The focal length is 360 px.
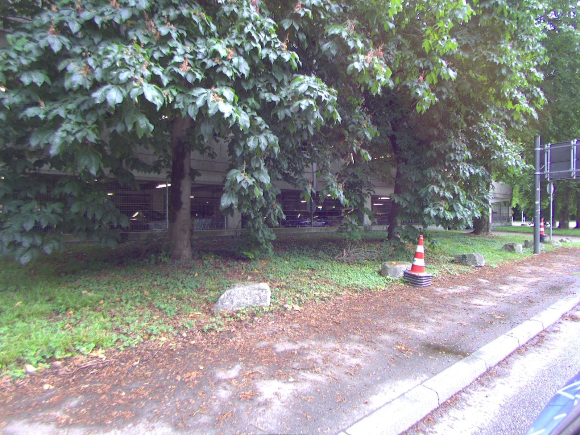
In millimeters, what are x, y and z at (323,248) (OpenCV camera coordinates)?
(979, 875, 10696)

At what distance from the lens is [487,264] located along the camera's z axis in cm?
972

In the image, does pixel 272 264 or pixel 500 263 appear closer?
pixel 272 264

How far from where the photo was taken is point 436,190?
862cm

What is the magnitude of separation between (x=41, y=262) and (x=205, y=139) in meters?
4.74

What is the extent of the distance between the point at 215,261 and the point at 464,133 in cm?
667

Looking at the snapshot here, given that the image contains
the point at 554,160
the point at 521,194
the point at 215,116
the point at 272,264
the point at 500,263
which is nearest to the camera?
the point at 215,116

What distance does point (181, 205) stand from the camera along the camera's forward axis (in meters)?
7.03

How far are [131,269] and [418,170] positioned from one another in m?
6.81

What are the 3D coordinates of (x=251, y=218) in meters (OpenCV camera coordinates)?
(-0.75, 0.02, 6.88)

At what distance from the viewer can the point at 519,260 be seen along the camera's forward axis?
11085 millimetres

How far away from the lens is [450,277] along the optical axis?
786cm

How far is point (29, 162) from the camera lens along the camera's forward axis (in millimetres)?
4850

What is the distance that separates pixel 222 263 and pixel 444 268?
5.24 m

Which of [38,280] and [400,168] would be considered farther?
[400,168]

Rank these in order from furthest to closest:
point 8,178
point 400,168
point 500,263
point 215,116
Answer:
point 500,263 → point 400,168 → point 8,178 → point 215,116

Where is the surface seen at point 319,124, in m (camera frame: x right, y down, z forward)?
(0.33, -1.00, 4.03)

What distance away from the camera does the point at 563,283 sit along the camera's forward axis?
7591mm

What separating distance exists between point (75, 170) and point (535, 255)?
1383 centimetres

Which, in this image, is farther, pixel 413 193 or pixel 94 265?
pixel 413 193

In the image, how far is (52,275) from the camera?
17.2 feet

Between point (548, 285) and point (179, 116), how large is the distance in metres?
7.64

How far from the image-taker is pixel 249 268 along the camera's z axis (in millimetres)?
7073
